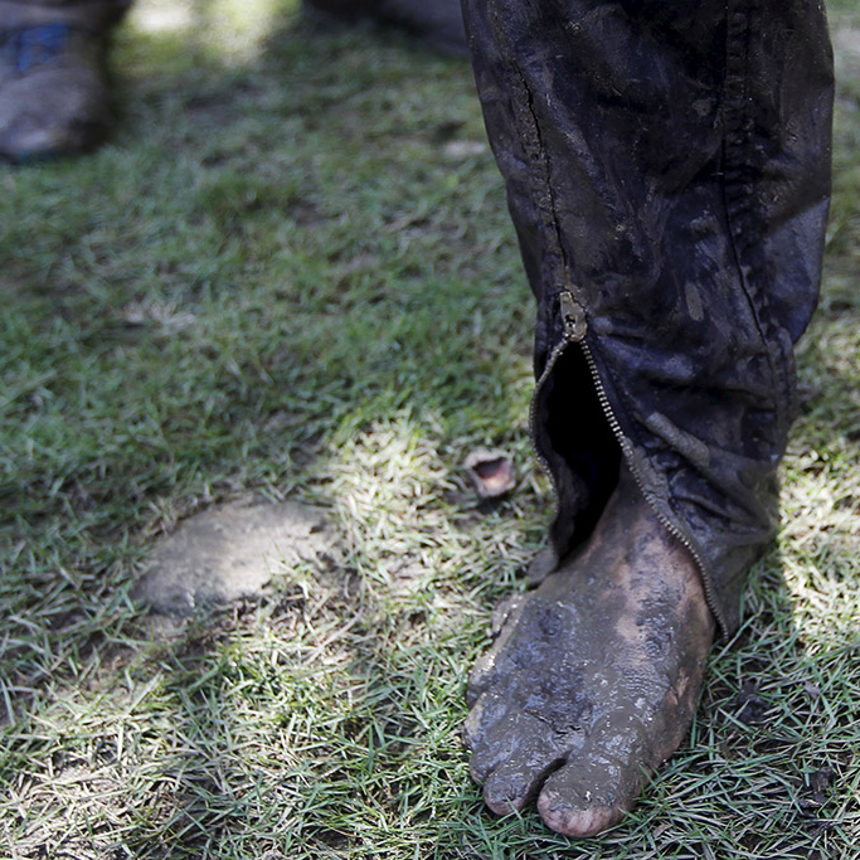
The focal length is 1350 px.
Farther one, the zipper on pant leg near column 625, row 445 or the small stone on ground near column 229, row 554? The small stone on ground is the more distant one.
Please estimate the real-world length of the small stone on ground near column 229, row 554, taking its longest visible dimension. It comes to about 9.7 centimetres.
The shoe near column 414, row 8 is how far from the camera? Somewhere near 106.9 centimetres.
